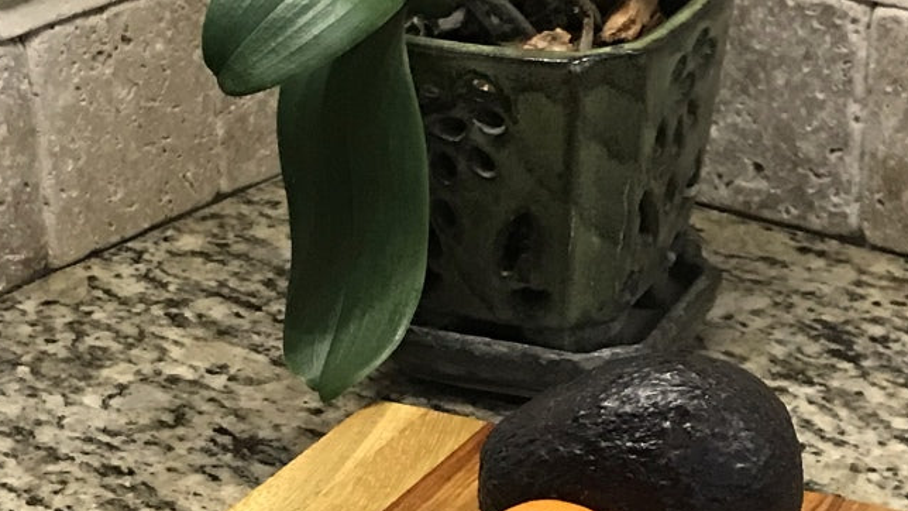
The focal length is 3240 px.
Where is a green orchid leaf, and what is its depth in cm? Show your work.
Pixel: (351, 211)
Endpoints: (332, 400), (371, 35)
Span in the image = sqrt((371 - 332)^2 + (400 - 35)^2) = 367 px
Real span ≈ 15.3 cm
Distance from the camera = focal length * real span / span in the image = 3240 * 15.3 / 367 = 135.1 cm
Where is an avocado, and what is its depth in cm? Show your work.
Pixel: (657, 462)
Endpoints: (492, 429), (801, 490)
Span in the image = sqrt((801 - 492)^2 + (490 - 429)^2) = 315 px
Real span ≈ 10.5 cm
Distance from the camera = focal length * real span / span in the image = 3240 * 10.5 / 315 = 108.0 cm
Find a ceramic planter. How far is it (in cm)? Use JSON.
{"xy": [568, 160], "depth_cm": 136.5}
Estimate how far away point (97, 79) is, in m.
1.57
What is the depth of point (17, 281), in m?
1.58
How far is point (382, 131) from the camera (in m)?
1.33
